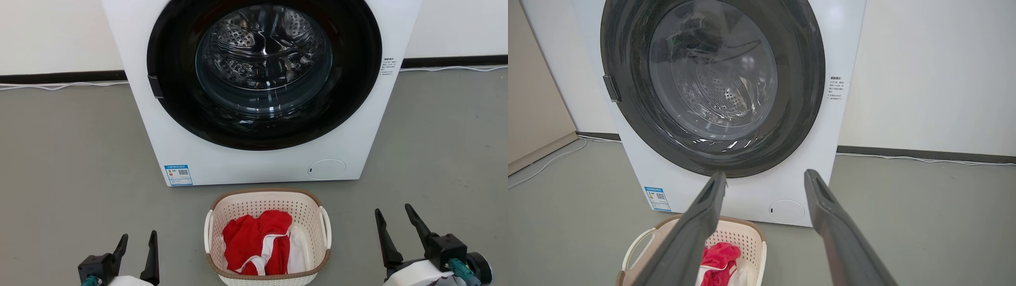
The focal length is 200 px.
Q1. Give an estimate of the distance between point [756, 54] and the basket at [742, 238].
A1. 45.5 cm

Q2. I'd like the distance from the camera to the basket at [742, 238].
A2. 51.7 cm

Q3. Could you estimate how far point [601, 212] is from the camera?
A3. 73.5 cm

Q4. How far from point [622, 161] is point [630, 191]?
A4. 28.4 cm

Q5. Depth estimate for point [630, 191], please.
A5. 83.0 cm

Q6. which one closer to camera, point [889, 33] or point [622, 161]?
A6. Point [889, 33]

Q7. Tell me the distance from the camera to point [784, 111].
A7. 43.4 cm

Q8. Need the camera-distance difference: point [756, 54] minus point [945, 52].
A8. -26.7 cm

